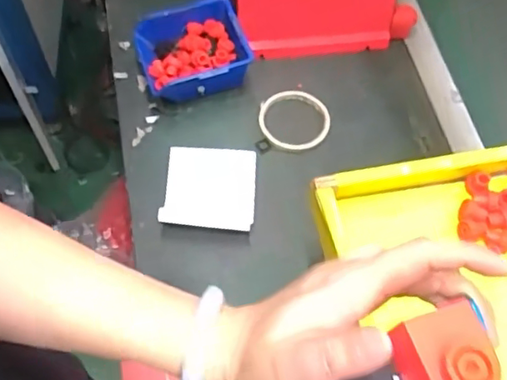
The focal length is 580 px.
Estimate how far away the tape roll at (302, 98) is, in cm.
73.6
